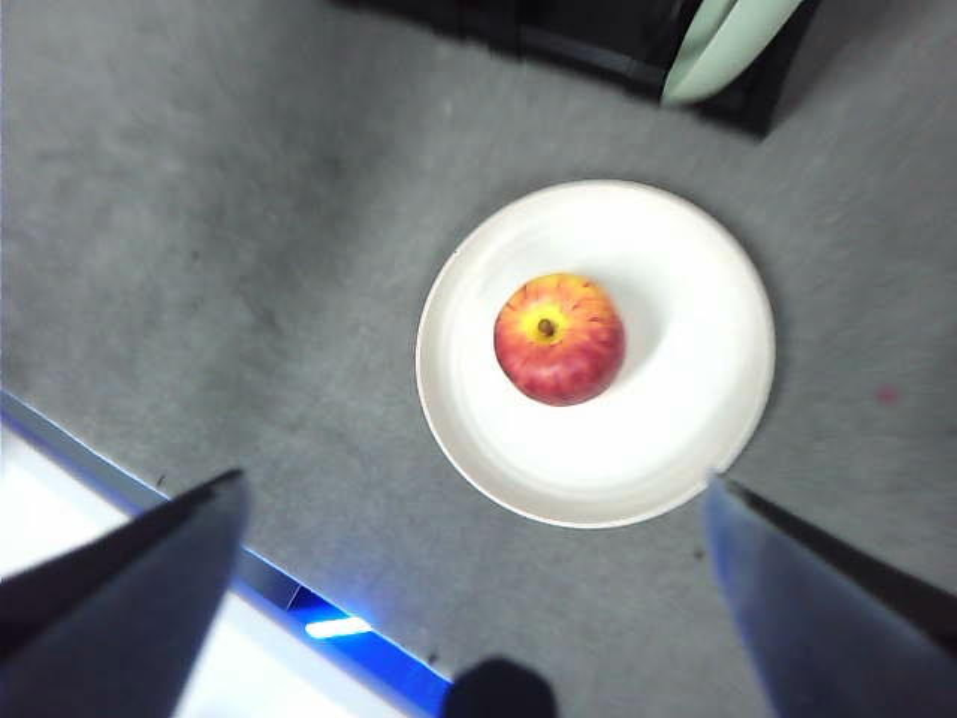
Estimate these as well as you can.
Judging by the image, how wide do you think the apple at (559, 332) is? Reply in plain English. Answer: I'd say 6.7 centimeters.
